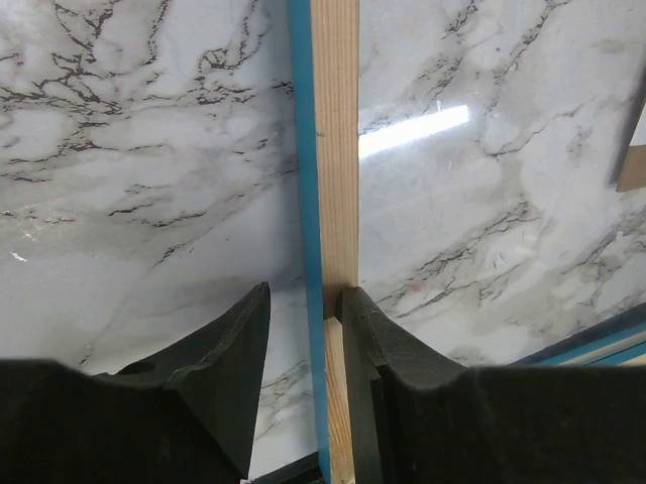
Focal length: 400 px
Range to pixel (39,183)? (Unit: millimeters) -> 115 mm.
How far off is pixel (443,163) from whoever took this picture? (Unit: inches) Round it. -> 7 in.
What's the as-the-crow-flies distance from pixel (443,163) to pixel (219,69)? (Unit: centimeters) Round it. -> 10 cm.
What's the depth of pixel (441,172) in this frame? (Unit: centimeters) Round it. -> 17 cm.
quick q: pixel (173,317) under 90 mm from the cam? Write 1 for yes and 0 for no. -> 0
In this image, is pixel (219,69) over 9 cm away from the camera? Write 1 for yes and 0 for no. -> 1
